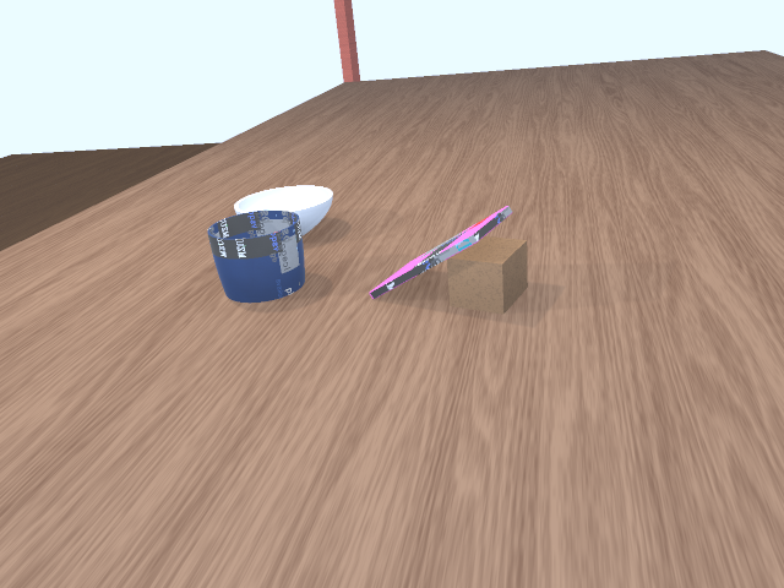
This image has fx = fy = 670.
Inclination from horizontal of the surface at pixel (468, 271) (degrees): 90°
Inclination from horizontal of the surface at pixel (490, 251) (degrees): 0°
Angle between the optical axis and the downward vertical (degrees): 66°
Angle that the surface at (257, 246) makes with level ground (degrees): 89°
